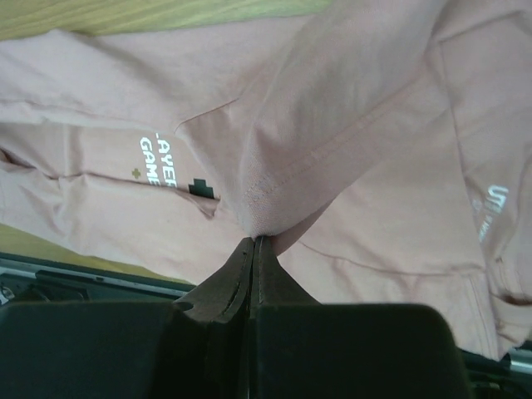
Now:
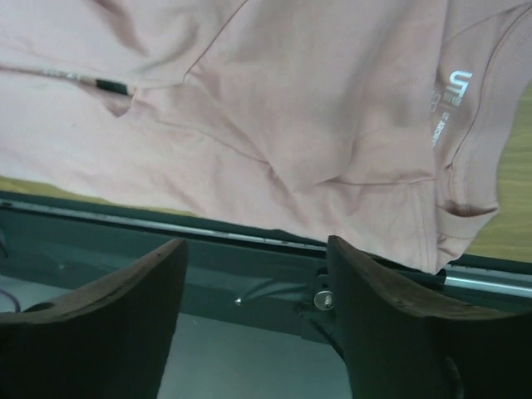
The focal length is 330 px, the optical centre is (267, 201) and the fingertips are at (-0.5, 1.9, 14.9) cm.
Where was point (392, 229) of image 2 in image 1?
[450, 316]
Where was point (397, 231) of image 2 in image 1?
[455, 318]
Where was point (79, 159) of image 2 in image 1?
[169, 247]
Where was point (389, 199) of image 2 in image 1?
[444, 289]
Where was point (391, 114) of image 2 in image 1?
[436, 217]
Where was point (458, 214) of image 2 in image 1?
[514, 302]
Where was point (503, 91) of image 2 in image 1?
out of view
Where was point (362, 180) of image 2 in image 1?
[416, 271]
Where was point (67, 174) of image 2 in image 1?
[158, 258]
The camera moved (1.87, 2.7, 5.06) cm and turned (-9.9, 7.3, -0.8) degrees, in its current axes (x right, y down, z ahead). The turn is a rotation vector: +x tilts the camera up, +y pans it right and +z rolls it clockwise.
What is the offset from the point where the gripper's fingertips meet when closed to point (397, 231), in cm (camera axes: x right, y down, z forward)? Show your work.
Match in image 1: (455, 318)
Lens distortion: small, but there's too little parallax to triangulate reliably
Depth by eye ~ 25.6 cm
Right of the camera = (x - centre x) * depth / focal length = (397 - 267) * 25.6 / 330 = 10.1 cm
Down from the camera = (y - centre y) * depth / focal length = (231 - 201) * 25.6 / 330 = 2.3 cm
Offset = (right, down, depth) - fingertips = (10.1, 2.3, 25.6) - (-0.5, 1.9, 14.9) = (10.6, 0.4, 10.7) cm
Between the fingers? no
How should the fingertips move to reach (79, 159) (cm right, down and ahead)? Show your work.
Match in image 1: (169, 247)
Lens distortion: small
Corrected for the turn = (169, 247) rotated by (9.9, -7.3, 0.8) degrees = (122, 189)
Disparity in x = 122 - 79 = 43 px
Pixels from centre = 122 - 267 = -145 px
Depth = (focal length * move right - pixels from centre * move ahead) / disparity = (330 * 1.87 - (-145) * 5.06) / 43 = (617.1 - (-733.7)) / 43 = 1350.8 / 43 = 31.4 cm
Right of the camera ~ -18.1 cm
Down from the camera ~ -4.1 cm
Offset = (right, down, depth) - fingertips = (-18.1, -4.1, 31.4) - (-0.5, 1.9, 14.9) = (-17.6, -6.0, 16.5) cm
Between the fingers? no
